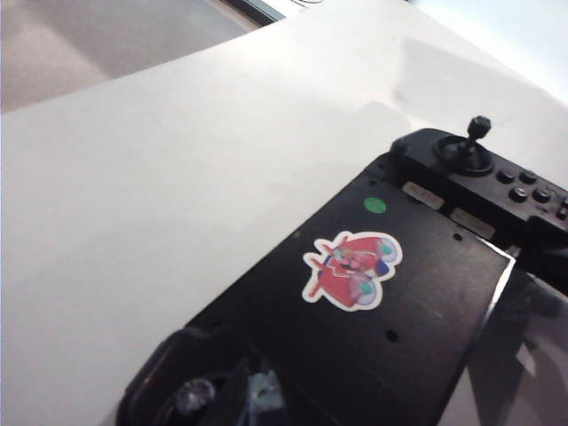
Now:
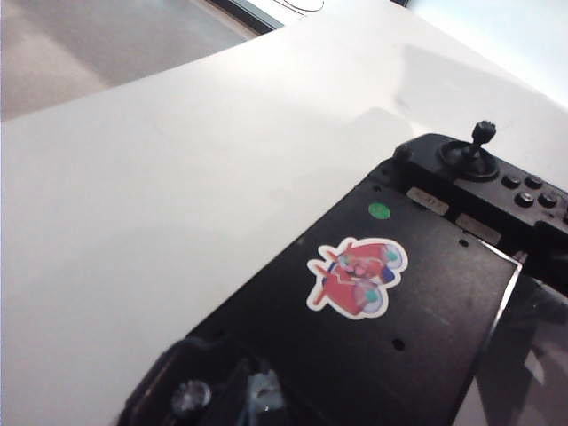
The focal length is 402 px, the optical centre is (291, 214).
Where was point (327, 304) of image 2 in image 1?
[322, 297]
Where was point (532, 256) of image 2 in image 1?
[524, 250]
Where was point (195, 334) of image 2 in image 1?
[193, 324]
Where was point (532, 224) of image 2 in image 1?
[525, 218]
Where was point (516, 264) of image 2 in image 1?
[510, 259]
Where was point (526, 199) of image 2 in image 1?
[520, 194]
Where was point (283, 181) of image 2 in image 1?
[281, 174]
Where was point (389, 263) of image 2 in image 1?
[383, 256]
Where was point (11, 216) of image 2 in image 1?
[12, 208]
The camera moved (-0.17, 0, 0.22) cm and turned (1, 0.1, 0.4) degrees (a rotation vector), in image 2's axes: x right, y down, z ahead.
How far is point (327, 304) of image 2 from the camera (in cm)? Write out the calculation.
In image 1: (322, 297)
Lens distortion: small
Corrected for the turn = (322, 297) rotated by (-1, -0.1, -0.4) degrees = (322, 304)
Parallax in x = 322 − 327 = -5 px, too small to triangulate
Estimated depth ≈ 14.5 cm
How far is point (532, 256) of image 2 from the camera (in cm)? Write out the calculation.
In image 1: (524, 250)
Lens distortion: small
Corrected for the turn = (524, 250) rotated by (-1, -0.1, -0.4) degrees = (524, 255)
Parallax in x = 524 − 532 = -8 px, too small to triangulate
Estimated depth ≈ 18.5 cm
